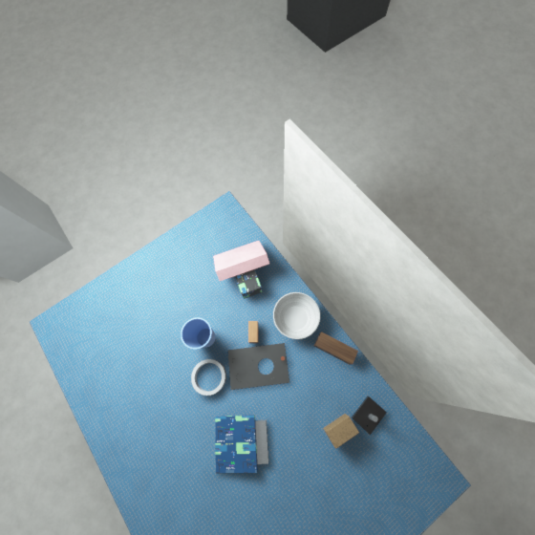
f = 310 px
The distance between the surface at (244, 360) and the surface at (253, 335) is 7.8cm.
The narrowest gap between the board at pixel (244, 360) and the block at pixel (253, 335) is 0.9cm.
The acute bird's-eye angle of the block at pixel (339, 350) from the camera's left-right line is 28°.
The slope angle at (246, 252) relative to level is 45°.
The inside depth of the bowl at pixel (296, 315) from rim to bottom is 5.0cm.
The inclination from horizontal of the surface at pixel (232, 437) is 11°.
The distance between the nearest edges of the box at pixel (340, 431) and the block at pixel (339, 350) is 12.7cm.
